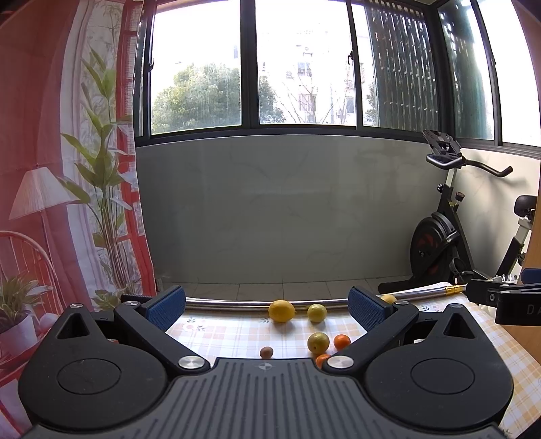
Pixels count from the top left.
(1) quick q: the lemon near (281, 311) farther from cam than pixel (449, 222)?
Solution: no
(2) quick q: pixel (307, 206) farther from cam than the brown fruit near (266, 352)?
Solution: yes
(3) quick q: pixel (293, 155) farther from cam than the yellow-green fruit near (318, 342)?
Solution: yes
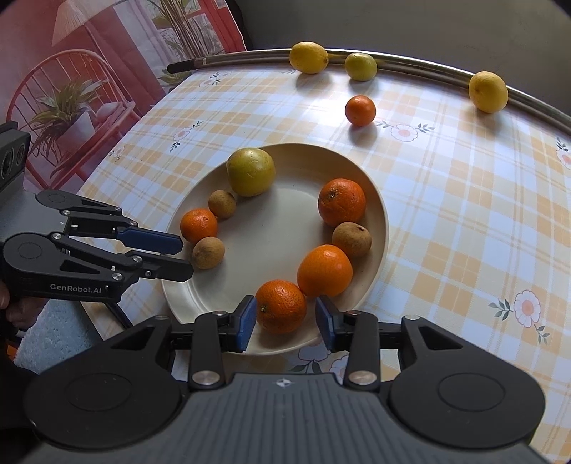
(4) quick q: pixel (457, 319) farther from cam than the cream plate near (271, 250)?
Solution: no
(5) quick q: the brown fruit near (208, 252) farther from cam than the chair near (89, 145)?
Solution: no
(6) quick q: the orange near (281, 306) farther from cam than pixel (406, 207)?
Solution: no
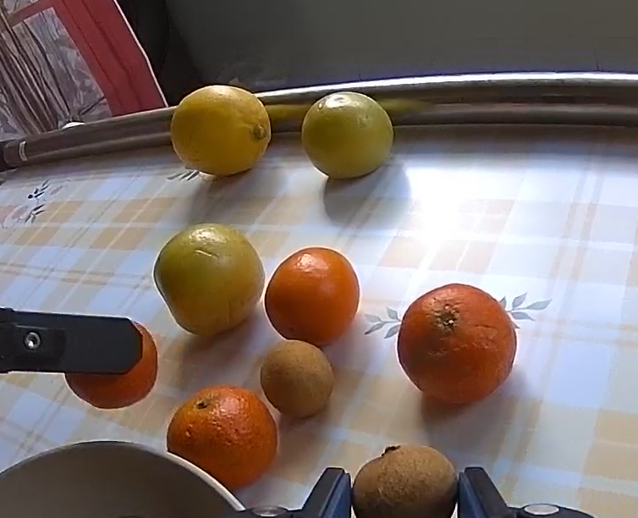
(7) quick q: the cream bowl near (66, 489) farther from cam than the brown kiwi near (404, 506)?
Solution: yes
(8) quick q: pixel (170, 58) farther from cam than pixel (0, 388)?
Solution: yes
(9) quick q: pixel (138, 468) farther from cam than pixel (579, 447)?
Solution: yes
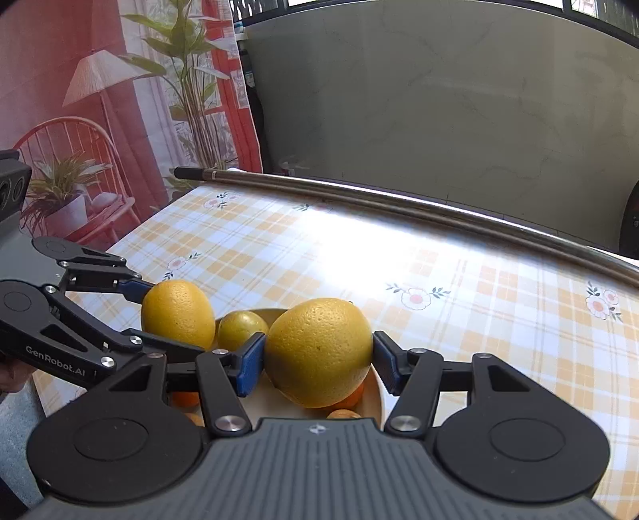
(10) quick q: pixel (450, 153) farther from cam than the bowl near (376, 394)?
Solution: yes
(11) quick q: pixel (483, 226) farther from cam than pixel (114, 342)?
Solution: yes
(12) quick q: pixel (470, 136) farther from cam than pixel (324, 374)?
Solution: yes
